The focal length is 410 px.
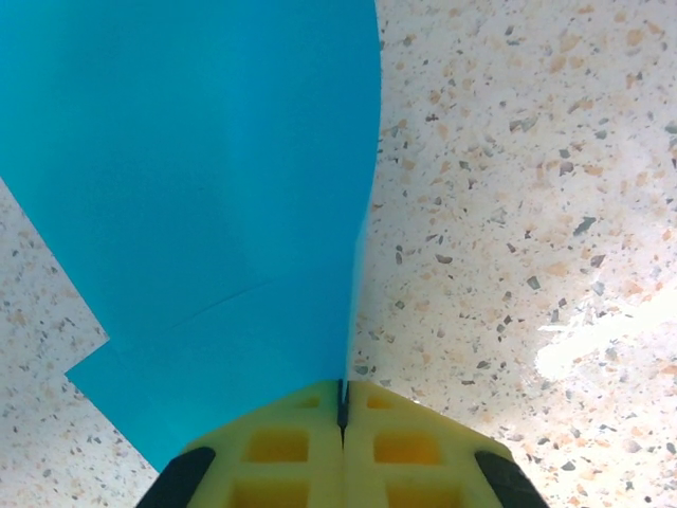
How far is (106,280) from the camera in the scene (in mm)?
133

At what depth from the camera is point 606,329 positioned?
10.1 centimetres

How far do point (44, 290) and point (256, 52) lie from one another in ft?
0.355

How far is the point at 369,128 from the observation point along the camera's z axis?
0.354ft

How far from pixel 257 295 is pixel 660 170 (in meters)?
0.107

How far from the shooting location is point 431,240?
0.108 meters

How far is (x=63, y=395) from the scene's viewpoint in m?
0.145

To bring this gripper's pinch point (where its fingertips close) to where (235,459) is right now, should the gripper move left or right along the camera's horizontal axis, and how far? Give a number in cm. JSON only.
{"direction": "left", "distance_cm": 1.7}

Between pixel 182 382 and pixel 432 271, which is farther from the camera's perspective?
pixel 182 382

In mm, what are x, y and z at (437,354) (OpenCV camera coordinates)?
(27, 27, 112)

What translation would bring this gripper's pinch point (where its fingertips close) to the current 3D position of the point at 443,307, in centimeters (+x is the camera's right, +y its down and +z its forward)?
(2.7, -2.0, 1.7)

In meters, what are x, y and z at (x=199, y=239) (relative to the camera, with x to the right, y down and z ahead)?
(-0.042, -0.004, 0.123)

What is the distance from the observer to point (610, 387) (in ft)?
0.336

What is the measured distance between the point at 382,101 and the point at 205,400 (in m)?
0.105

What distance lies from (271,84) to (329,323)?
0.068 m

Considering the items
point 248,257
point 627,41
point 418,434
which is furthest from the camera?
point 248,257

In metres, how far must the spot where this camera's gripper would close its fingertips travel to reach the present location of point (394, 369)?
0.026

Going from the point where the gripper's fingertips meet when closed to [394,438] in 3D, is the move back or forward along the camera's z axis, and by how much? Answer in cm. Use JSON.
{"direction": "back", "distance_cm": 2.2}

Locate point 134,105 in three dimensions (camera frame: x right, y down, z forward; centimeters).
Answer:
(-6.0, -4.4, 12.1)

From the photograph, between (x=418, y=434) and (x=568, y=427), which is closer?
(x=418, y=434)

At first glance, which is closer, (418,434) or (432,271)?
(418,434)

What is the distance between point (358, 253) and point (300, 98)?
0.044m

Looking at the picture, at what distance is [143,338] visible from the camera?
134 millimetres

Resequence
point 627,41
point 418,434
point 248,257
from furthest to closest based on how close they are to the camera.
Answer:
point 248,257 → point 627,41 → point 418,434

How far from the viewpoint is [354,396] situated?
0.081m

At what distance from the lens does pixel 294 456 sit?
0.072 metres

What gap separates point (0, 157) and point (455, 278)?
149 mm
